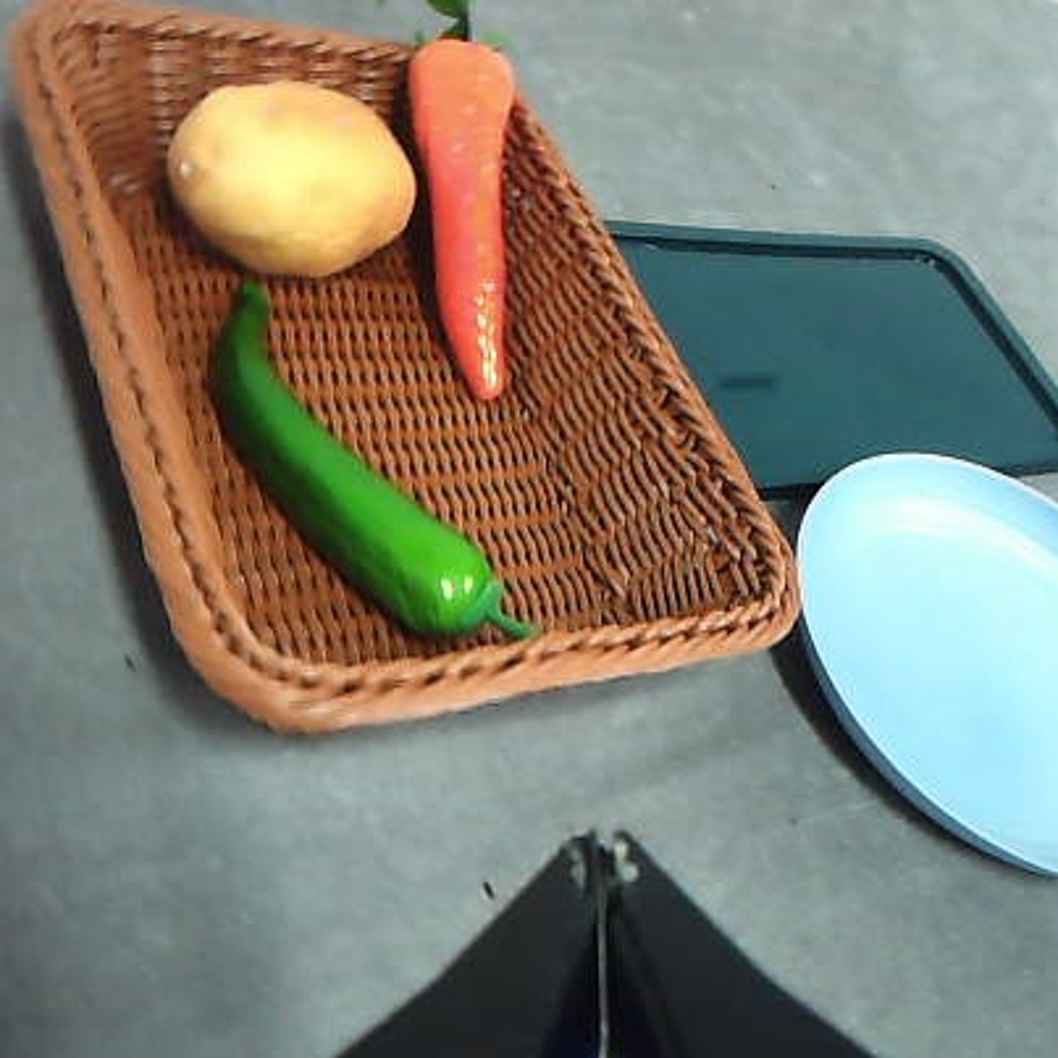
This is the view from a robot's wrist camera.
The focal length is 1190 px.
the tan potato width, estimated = 86 millimetres
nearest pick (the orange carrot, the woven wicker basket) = the woven wicker basket
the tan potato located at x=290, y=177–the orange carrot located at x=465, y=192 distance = 71 millimetres
